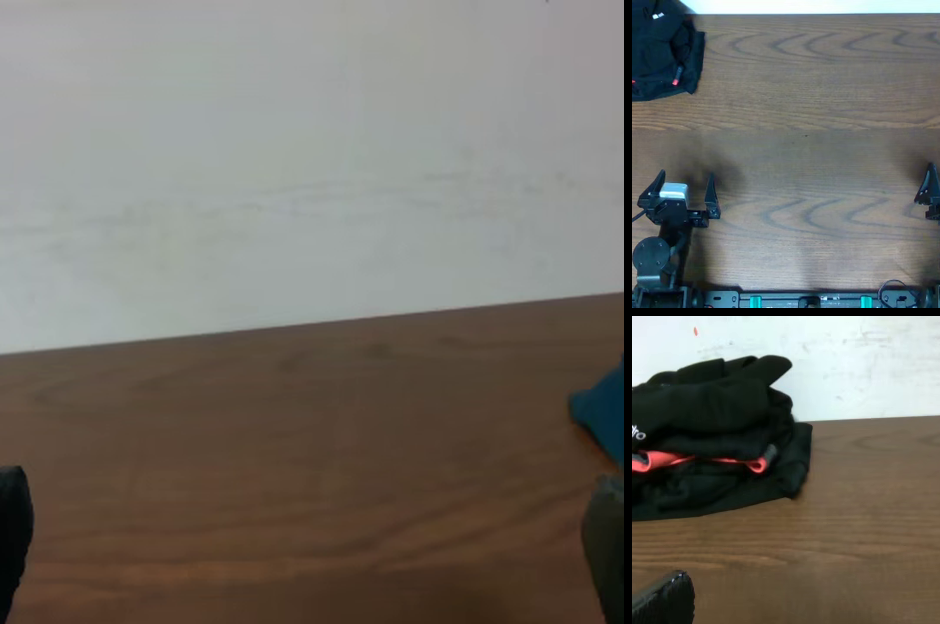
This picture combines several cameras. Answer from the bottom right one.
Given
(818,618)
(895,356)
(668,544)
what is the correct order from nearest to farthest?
(818,618), (668,544), (895,356)

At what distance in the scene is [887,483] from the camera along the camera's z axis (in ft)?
1.369

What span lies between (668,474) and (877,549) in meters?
0.246

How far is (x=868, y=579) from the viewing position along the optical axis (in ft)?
0.959

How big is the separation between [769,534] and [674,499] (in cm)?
11.7

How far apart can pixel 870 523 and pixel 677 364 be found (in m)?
0.438

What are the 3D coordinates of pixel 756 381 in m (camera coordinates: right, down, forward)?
(-0.032, -0.101, 0.381)

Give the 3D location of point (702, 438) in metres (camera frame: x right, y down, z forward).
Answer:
(-0.087, -0.034, 0.369)

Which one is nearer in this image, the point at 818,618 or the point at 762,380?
the point at 818,618

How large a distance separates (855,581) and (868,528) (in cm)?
7.4

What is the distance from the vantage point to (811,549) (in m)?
0.336

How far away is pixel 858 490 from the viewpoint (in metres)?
0.412

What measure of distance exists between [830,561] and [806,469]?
157 mm

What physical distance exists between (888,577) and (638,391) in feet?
1.147

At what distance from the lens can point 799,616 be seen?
273 millimetres

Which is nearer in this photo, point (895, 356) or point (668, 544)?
point (668, 544)

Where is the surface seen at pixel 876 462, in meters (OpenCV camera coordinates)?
(0.134, -0.011, 0.465)

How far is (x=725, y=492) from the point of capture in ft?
1.323

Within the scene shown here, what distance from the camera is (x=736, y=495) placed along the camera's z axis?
15.91 inches

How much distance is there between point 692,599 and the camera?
0.103m

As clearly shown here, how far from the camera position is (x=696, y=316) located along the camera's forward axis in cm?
55.0

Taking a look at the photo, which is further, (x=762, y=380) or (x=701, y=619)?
(x=762, y=380)

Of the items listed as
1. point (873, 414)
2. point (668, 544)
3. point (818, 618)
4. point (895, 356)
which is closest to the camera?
point (818, 618)
